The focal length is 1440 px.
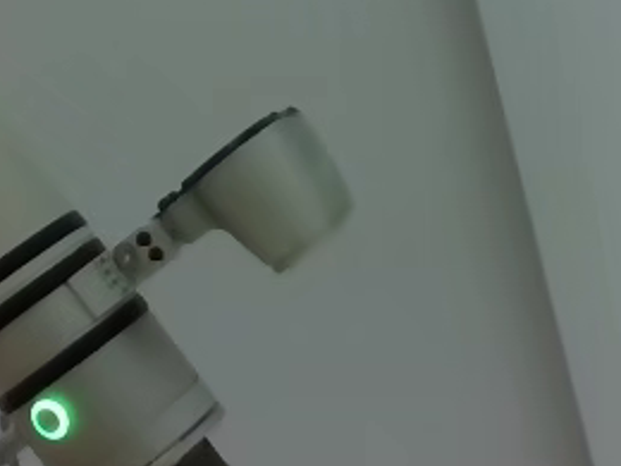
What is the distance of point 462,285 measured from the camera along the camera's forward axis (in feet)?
3.394

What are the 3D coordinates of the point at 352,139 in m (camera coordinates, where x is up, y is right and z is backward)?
(0.066, 0.030, -1.019)

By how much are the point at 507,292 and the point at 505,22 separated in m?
0.194

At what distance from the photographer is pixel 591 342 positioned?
3.201 ft

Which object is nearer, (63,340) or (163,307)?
(63,340)

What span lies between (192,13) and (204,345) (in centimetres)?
22.7

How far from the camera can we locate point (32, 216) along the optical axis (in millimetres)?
509

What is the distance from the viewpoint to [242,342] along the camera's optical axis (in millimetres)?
983

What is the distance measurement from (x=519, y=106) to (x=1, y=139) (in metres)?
0.555

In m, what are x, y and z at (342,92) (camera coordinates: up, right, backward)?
(0.100, 0.023, -1.019)

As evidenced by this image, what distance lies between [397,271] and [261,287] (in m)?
0.101

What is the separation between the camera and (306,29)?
3.324 ft

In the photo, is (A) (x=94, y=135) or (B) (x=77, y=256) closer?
(B) (x=77, y=256)

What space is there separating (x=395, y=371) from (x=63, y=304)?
0.536 metres

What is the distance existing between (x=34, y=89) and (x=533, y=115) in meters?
0.338

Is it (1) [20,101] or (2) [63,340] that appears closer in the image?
(2) [63,340]

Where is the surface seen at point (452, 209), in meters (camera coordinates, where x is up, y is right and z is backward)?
(0.017, 0.102, -1.037)

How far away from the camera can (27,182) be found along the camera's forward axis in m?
0.515

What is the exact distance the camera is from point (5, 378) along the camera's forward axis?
19.94 inches

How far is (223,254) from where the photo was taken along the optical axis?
38.67 inches

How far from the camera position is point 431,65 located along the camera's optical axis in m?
1.041
